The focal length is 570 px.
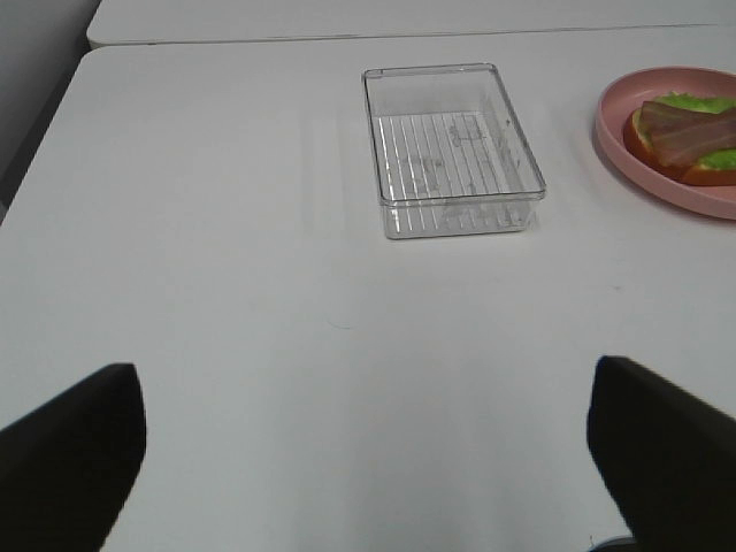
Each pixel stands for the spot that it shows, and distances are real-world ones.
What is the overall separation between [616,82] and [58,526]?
0.616 meters

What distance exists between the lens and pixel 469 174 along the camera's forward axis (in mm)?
534

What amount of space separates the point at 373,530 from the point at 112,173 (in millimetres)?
395

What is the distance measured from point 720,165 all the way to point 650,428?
1.604ft

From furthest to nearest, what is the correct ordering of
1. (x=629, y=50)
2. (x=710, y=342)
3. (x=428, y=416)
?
(x=629, y=50) → (x=710, y=342) → (x=428, y=416)

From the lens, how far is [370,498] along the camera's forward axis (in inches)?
13.36

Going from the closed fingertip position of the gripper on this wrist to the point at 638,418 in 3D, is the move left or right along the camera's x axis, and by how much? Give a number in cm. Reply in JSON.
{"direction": "right", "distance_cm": 4.9}

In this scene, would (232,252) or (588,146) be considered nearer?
(232,252)

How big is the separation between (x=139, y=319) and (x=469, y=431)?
251mm

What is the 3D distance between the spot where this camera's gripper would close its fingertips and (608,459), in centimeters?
5.0

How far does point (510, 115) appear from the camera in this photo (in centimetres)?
52.2

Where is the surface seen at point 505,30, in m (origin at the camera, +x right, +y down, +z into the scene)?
(0.173, -0.273, 0.708)

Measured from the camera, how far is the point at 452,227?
478mm

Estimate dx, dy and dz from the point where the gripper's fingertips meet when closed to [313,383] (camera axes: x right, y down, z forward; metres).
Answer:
(-0.036, 0.060, 0.269)

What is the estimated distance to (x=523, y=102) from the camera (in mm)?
608

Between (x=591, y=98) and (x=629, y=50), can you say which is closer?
(x=591, y=98)

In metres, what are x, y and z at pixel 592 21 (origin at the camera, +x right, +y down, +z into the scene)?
(0.286, -0.289, 0.722)

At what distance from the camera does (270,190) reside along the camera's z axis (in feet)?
1.706

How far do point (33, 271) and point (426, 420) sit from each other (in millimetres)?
328

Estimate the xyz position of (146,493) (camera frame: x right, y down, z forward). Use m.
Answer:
(-0.131, 0.145, 0.342)

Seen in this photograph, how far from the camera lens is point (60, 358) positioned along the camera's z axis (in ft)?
1.325

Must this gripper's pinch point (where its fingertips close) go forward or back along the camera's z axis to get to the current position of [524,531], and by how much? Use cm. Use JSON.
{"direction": "forward", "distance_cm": 20.6}

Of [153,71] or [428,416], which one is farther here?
[153,71]

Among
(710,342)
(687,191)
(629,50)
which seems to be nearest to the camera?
(710,342)

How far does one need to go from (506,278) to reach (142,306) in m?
0.283

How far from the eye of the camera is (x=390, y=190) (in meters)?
0.520

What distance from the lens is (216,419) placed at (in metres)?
0.373
